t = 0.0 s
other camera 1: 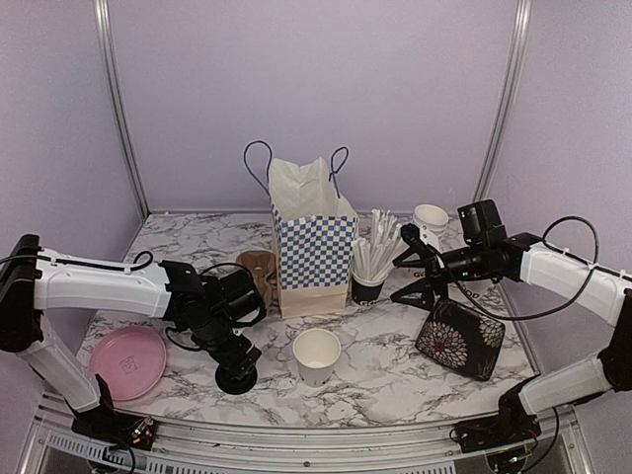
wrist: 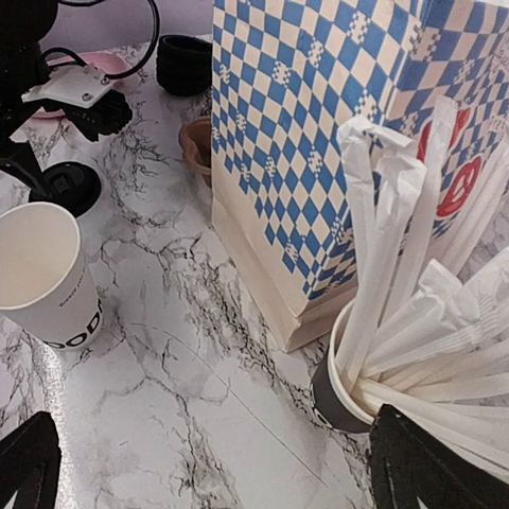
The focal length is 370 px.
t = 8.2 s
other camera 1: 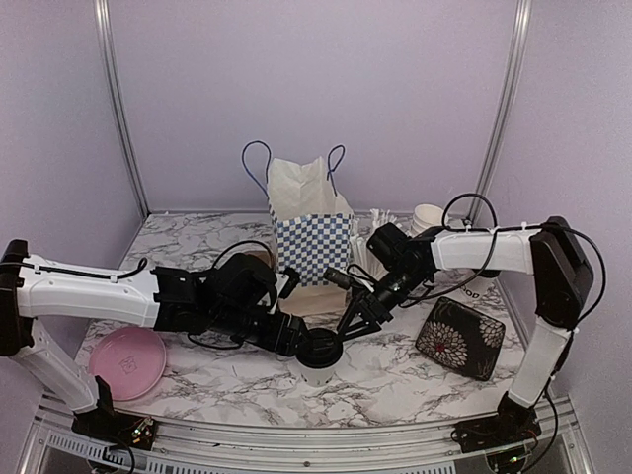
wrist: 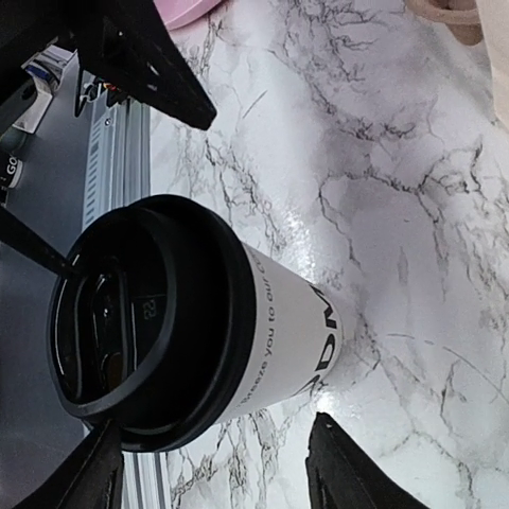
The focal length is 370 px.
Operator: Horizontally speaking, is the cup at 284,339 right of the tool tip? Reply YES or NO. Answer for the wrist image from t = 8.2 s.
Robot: YES
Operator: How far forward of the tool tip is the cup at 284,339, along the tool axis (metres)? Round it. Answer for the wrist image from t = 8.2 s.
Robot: 0.03
